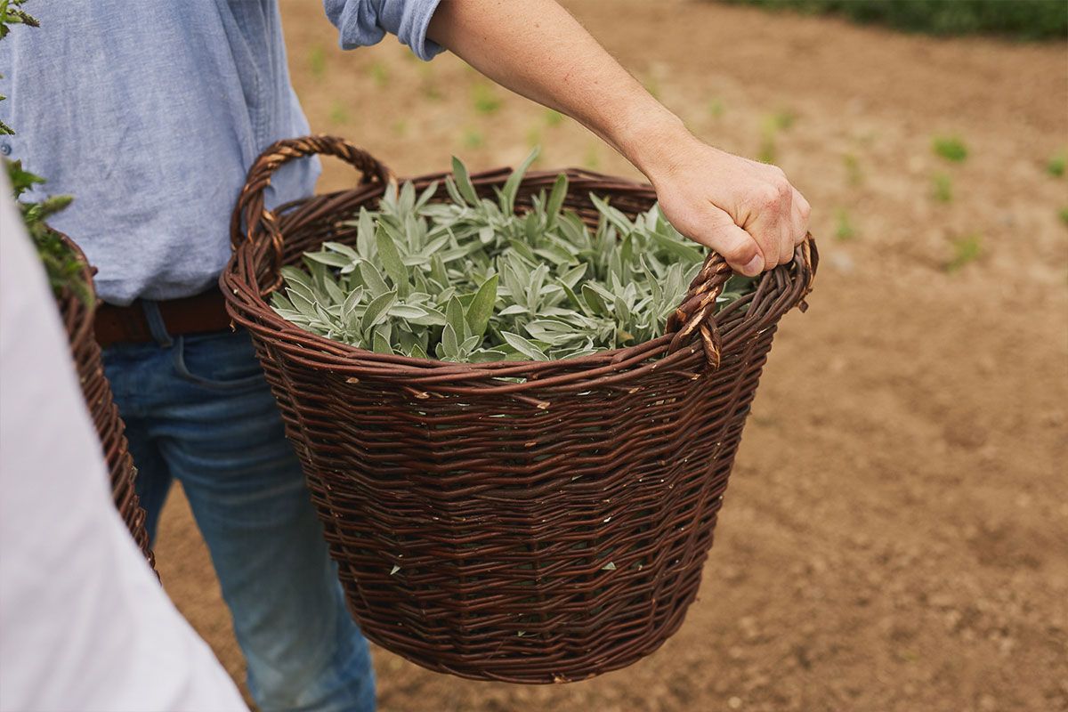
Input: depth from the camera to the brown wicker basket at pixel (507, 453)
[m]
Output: 1.230 m.
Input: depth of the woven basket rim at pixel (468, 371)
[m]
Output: 1.193 m.
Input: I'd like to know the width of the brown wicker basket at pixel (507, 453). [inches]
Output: 17.6 in.
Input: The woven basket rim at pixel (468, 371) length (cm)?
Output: 43.4 cm.
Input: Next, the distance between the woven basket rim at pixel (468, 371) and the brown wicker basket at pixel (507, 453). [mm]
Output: 77 mm.
